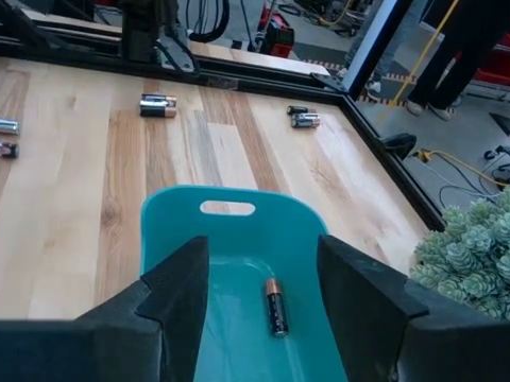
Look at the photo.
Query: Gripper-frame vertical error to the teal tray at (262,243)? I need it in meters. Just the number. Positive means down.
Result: 0.099
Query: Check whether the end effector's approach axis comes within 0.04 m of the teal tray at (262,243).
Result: no
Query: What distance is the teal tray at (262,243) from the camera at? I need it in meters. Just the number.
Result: 0.316
